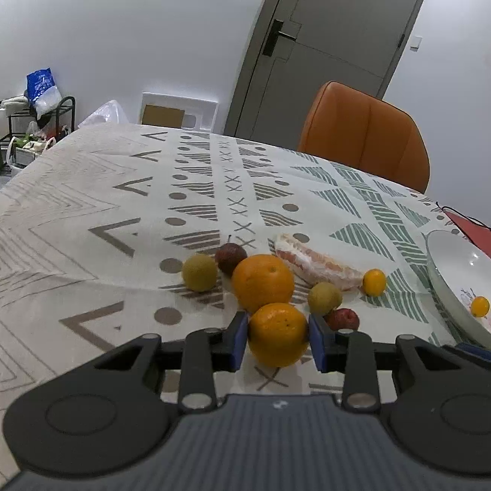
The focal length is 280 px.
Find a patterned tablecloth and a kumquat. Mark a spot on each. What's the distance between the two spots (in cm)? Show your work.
Patterned tablecloth: pixel (105, 212), depth ≈ 20.8 cm
Kumquat: pixel (374, 281), depth ≈ 23.5 cm
Gap across the image ≈ 24.1 cm
Depth gap = 23.5 − 20.8 = 2.7 cm
Total distance = √(gap across the image² + depth gap²) = √(24.1² + 2.7²) = 24.3 cm
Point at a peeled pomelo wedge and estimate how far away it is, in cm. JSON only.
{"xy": [313, 266], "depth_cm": 22.3}
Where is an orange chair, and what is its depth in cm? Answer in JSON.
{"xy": [364, 136], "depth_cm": 73.0}
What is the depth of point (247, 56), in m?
1.23
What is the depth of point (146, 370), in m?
0.07
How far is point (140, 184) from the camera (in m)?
0.26
